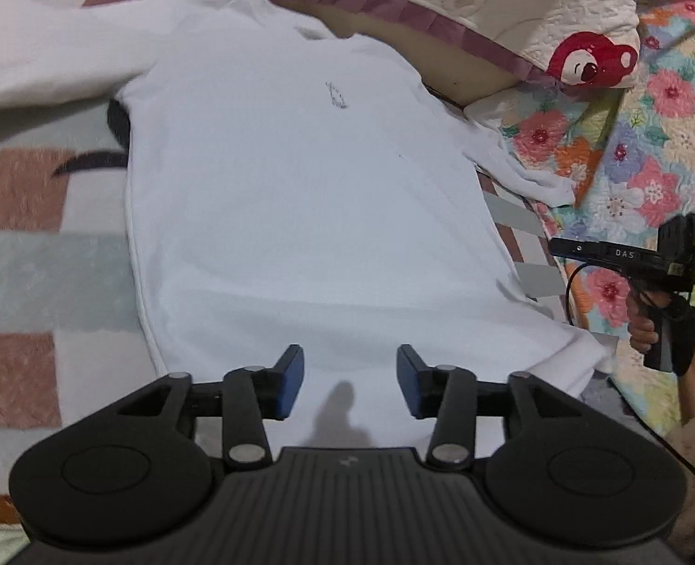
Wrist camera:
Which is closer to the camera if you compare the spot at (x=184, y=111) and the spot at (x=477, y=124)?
the spot at (x=184, y=111)
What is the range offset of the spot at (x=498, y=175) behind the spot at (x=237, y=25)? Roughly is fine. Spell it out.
eleven inches
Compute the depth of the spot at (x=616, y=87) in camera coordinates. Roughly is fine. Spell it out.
twenty-two inches
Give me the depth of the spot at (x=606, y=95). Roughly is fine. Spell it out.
twenty-four inches
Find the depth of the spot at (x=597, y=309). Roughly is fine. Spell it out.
twenty-seven inches
